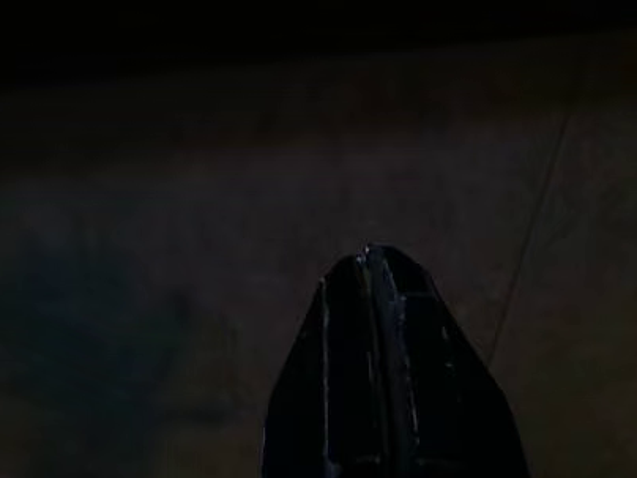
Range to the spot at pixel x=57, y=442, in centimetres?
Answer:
40.1 cm
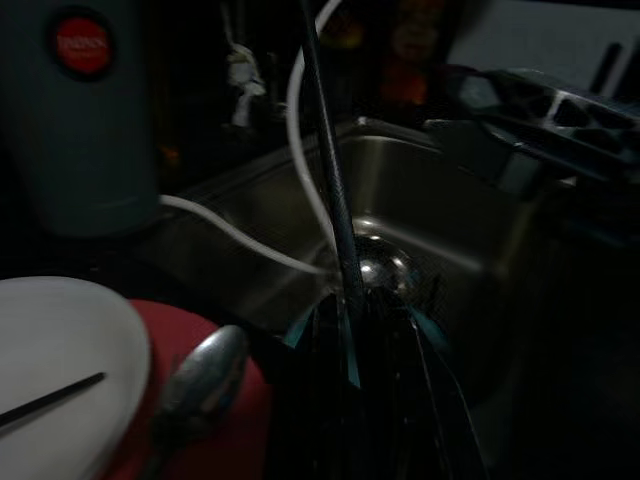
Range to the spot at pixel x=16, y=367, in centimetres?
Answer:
21.4 cm
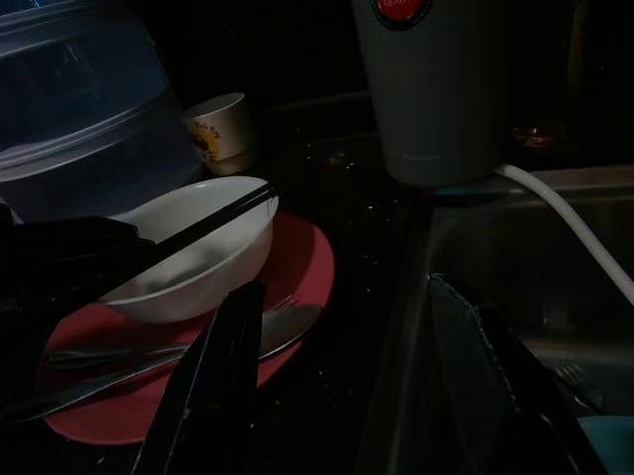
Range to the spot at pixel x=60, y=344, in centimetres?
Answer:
28.0 cm
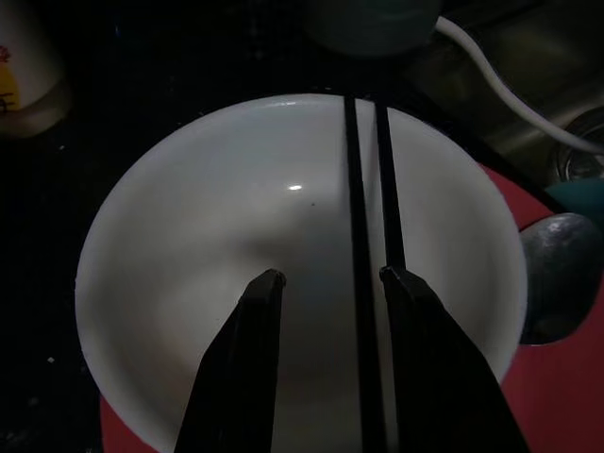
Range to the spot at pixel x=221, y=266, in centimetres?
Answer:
17.1 cm
